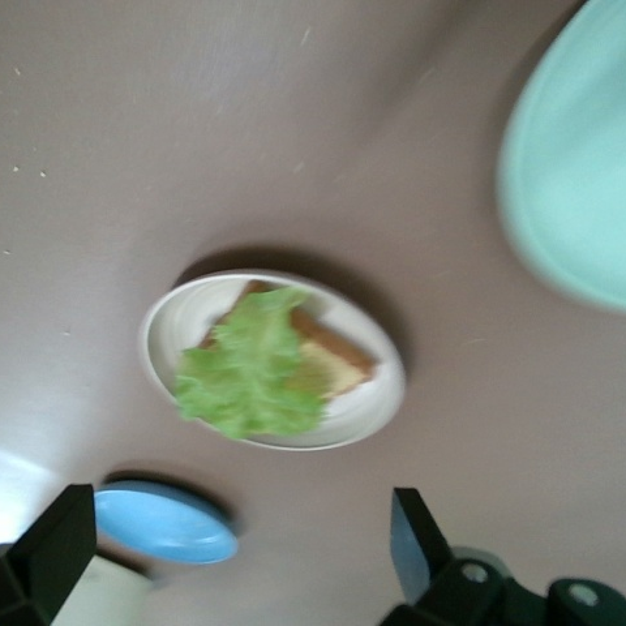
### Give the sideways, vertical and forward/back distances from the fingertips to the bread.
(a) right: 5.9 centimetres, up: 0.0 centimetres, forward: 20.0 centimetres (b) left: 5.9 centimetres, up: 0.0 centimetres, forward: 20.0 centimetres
a

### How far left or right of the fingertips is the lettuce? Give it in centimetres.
Left: 1.2 centimetres.

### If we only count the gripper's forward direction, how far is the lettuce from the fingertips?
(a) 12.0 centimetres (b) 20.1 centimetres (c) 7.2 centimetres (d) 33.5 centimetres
b

